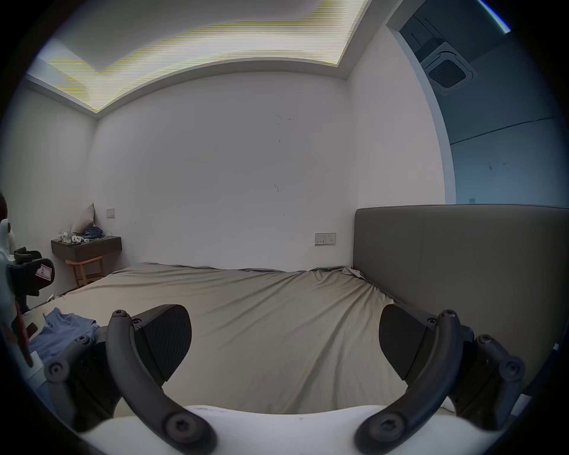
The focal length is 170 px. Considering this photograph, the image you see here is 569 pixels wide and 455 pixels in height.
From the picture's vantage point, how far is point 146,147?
1140mm

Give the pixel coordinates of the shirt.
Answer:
(64, 331)

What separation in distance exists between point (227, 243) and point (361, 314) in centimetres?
104.6

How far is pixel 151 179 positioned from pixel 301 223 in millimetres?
1402

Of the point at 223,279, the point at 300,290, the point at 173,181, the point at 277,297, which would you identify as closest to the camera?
the point at 277,297

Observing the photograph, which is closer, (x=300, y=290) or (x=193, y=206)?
(x=300, y=290)

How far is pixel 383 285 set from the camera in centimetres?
85.9

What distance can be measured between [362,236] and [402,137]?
74.0 cm

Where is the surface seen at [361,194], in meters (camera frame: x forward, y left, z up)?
(1.283, -0.634, 0.278)

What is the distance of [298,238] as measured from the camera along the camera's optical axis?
1313 millimetres

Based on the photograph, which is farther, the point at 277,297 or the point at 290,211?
the point at 290,211

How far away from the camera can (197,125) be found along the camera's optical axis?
1169mm

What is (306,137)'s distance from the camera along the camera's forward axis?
4.078ft

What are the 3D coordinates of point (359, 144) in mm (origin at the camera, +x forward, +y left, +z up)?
(1240, -643, 717)

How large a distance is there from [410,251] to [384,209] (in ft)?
1.092

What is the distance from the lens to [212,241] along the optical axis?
126.5cm

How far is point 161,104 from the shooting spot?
1104 millimetres

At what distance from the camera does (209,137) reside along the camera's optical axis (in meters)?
1.189
